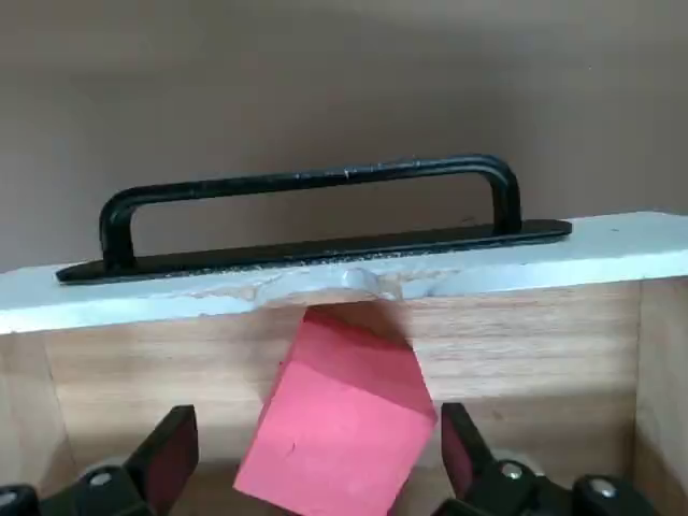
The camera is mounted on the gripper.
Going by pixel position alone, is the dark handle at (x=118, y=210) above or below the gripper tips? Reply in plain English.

The dark handle at (x=118, y=210) appears above the gripper tips in the photo.

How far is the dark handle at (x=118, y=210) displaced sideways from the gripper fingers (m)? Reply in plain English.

Measured left/right from the fingertips, the dark handle at (x=118, y=210) sits 0.081m left.

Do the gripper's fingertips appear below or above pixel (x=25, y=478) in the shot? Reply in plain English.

The gripper's fingertips appear above pixel (x=25, y=478) in the shot.

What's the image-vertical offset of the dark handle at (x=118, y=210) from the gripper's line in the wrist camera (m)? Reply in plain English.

Looking through the wrist camera, the vertical separation between the gripper's forward line and the dark handle at (x=118, y=210) is 0.073m up.

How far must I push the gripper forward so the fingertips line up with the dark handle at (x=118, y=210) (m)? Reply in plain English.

In the gripper's forward direction, the gap from the tips to the dark handle at (x=118, y=210) measures 0.016m.

